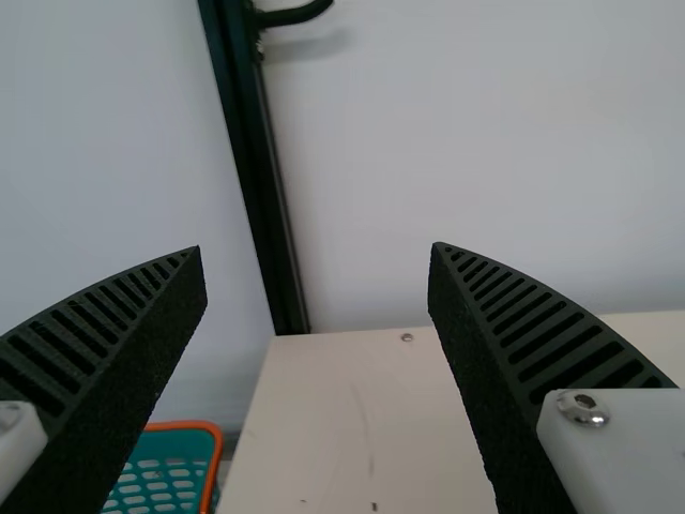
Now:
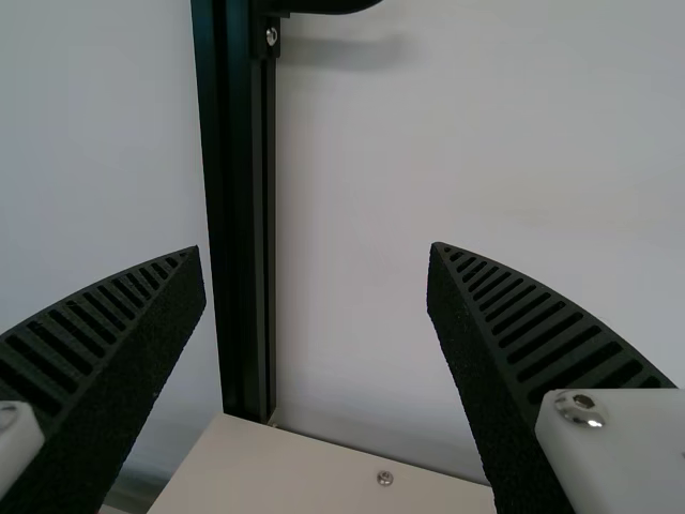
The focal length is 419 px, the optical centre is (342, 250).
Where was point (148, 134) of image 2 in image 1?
[173, 139]
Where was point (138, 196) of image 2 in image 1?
[172, 189]
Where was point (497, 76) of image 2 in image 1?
[410, 42]
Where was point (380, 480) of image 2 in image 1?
[403, 338]
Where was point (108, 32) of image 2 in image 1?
[131, 70]
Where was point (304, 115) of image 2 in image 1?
[288, 97]
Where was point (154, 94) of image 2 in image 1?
[174, 108]
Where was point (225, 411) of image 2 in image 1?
[277, 334]
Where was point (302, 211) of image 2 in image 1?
[300, 167]
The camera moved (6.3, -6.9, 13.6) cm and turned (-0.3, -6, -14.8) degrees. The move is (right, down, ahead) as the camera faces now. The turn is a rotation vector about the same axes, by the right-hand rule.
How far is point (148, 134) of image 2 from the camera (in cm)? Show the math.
In image 1: (173, 139)
Lens distortion: small
With the camera's turn undone = (173, 139) rotated by (0.3, 6, 14.8) degrees = (254, 107)
Parallax in x = 254 - 148 = 106 px
Pixels from centre = 254 - 342 = -88 px
Depth = (focal length * move right - pixels from centre * move ahead) / parallax = (419 * 6.3 - (-88) * 13.6) / 106 = (2639.7 - (-1196.8)) / 106 = 3836.5 / 106 = 36.2 cm
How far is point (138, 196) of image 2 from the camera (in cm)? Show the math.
In image 1: (172, 189)
Lens distortion: small
With the camera's turn undone = (172, 189) rotated by (0.3, 6, 14.8) degrees = (241, 154)
Parallax in x = 241 - 138 = 103 px
Pixels from centre = 241 - 342 = -101 px
Depth = (focal length * move right - pixels from centre * move ahead) / parallax = (419 * 6.3 - (-101) * 13.6) / 103 = (2639.7 - (-1373.6)) / 103 = 4013.3 / 103 = 39.0 cm
